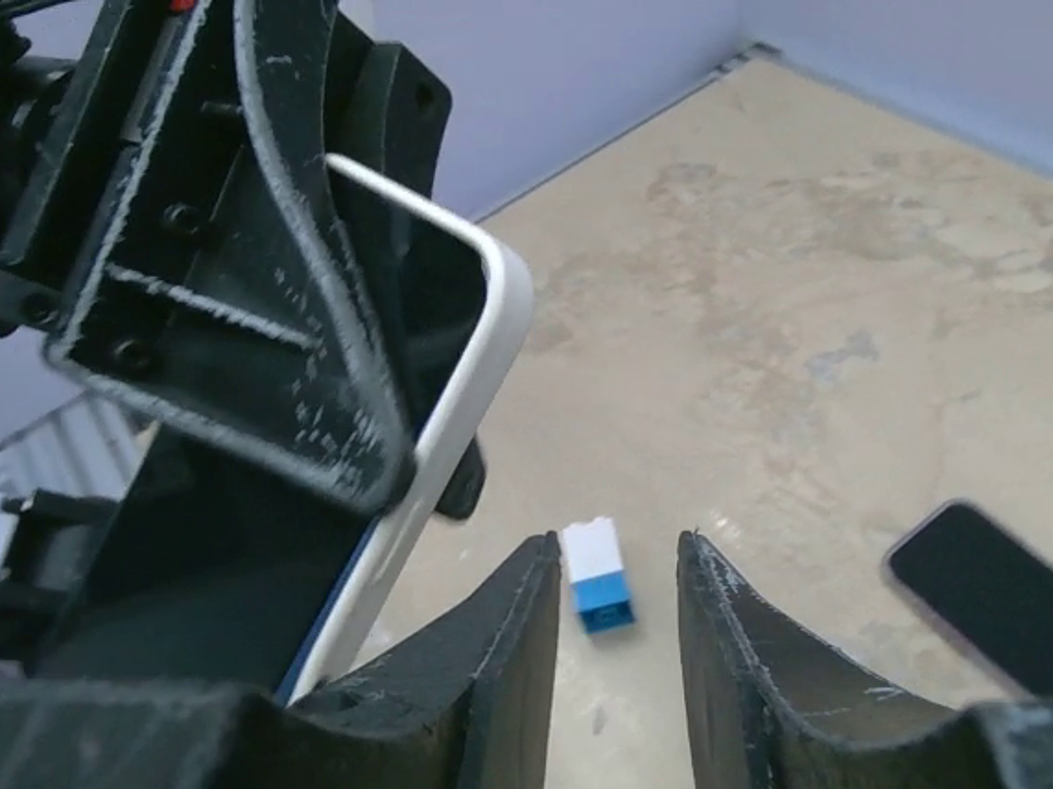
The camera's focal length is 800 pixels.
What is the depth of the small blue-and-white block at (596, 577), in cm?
47.0
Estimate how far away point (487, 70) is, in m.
0.721
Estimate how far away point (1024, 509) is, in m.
0.485
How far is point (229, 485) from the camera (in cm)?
16.4
